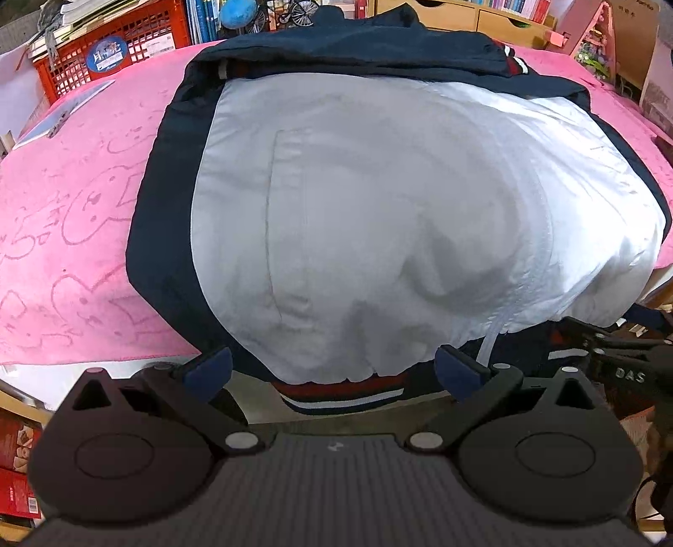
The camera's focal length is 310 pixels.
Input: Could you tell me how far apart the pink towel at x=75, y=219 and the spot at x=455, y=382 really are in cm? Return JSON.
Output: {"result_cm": 24.2}
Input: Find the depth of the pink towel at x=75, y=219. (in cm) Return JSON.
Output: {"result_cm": 15.8}
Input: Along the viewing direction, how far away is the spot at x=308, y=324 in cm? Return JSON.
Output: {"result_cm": 13.4}
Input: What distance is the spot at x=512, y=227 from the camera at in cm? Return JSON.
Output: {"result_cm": 13.9}
